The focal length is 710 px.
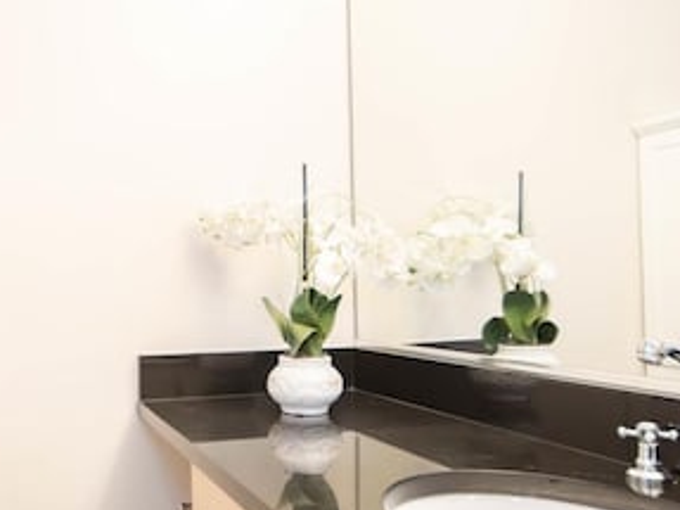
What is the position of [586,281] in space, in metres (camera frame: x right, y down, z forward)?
(0.37, 0.04, 1.18)

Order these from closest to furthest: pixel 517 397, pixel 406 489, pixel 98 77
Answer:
1. pixel 406 489
2. pixel 517 397
3. pixel 98 77

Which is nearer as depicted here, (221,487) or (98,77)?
(221,487)

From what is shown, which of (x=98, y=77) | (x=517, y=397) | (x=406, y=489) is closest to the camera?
(x=406, y=489)

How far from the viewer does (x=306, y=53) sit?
5.65 ft

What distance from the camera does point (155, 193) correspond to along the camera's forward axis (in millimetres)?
1535

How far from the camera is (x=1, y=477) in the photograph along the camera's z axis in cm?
137

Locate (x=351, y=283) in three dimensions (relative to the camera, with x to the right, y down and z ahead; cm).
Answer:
(2, 7, 177)

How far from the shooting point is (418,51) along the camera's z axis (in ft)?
5.24

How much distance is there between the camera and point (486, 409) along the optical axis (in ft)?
4.31

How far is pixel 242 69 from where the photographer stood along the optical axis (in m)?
1.64

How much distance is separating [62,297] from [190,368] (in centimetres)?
32

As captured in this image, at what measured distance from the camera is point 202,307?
5.17ft

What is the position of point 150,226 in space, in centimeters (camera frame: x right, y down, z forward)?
(-42, -6, 153)

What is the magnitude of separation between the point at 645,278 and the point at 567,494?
12.9 inches

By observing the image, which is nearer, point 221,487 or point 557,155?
point 221,487

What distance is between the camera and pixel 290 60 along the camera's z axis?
67.0 inches

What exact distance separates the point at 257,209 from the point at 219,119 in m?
0.26

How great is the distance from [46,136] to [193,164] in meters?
0.32

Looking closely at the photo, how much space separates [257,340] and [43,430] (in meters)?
0.51

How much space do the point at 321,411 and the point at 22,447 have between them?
62 centimetres

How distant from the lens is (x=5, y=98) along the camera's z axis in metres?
1.40
